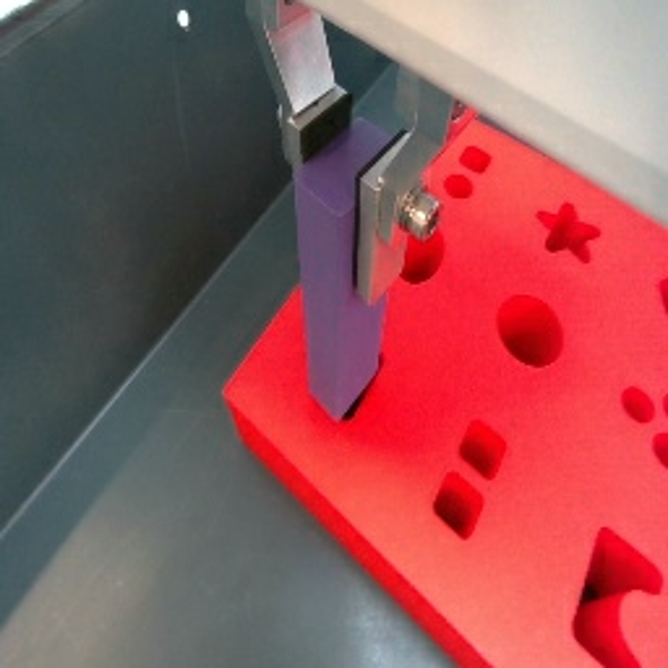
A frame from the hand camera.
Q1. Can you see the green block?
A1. No.

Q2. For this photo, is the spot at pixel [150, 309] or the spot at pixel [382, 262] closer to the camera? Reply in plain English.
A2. In the comparison between the spot at pixel [150, 309] and the spot at pixel [382, 262], the closer to the camera is the spot at pixel [382, 262].

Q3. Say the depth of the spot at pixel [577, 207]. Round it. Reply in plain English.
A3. The estimated depth of the spot at pixel [577, 207] from the camera is 26 cm.

